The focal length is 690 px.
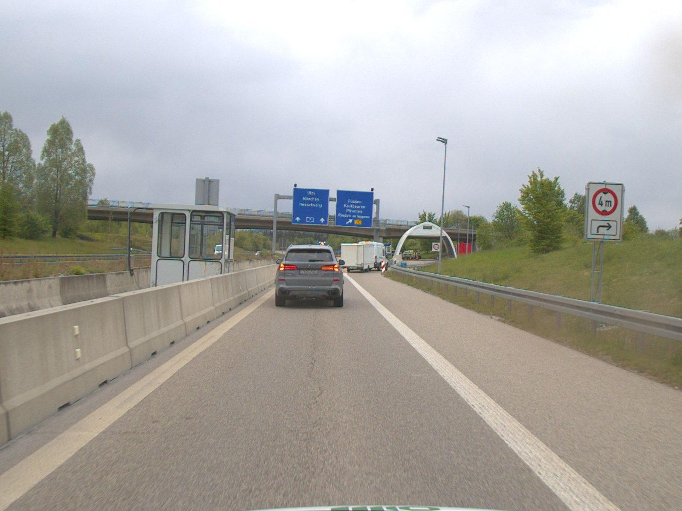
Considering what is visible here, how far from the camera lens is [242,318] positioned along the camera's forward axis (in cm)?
1620

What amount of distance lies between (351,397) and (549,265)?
2918cm

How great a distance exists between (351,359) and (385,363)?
57cm

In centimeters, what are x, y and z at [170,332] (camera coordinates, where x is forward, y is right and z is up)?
(1121, -276, -120)

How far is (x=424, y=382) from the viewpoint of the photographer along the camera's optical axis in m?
8.30

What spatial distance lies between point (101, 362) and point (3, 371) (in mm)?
2246

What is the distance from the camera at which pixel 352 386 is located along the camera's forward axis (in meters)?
7.99

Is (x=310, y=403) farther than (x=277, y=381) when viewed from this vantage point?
No

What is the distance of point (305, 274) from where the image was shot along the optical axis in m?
18.8

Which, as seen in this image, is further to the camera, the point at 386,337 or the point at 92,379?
the point at 386,337

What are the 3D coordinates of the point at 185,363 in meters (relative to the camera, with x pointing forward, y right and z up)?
(9.53, -2.14, -1.42)

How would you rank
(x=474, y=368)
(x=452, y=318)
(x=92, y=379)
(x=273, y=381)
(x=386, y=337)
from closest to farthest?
1. (x=92, y=379)
2. (x=273, y=381)
3. (x=474, y=368)
4. (x=386, y=337)
5. (x=452, y=318)

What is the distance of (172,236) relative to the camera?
77.0ft

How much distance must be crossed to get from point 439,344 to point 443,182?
44.0m

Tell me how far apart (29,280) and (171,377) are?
8.21 meters

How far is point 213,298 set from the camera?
629 inches

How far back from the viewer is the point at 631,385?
8.20 m

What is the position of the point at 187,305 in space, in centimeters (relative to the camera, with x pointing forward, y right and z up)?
(1288, -286, -90)

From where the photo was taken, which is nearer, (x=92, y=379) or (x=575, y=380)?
(x=92, y=379)

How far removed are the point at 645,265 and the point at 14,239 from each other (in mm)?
65353

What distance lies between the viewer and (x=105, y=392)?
7474 millimetres

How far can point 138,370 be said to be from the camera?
893 centimetres

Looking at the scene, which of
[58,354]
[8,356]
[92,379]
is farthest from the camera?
[92,379]
